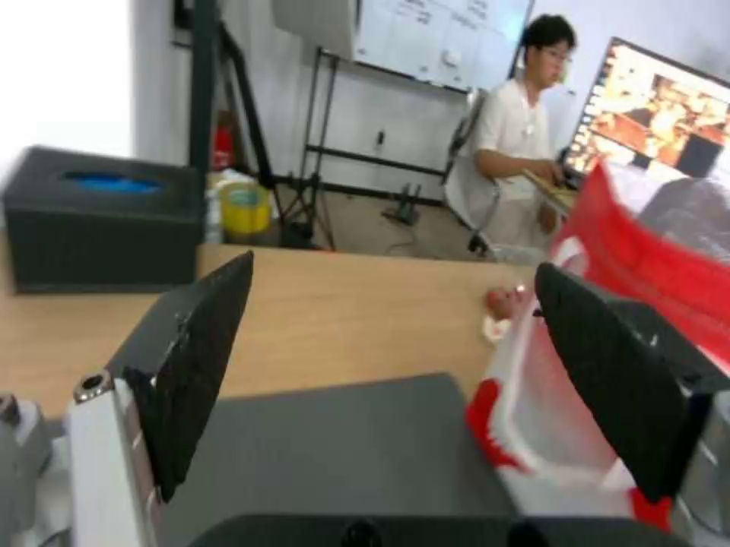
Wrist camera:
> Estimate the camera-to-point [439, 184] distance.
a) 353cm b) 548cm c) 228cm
a)
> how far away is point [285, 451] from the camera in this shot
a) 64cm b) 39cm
b)
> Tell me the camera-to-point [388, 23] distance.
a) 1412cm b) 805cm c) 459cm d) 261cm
d)
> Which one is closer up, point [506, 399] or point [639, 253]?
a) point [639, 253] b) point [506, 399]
a)
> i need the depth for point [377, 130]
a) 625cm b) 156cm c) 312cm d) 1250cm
c)
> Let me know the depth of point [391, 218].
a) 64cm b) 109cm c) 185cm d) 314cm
d)
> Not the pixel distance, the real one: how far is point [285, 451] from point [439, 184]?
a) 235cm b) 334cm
b)
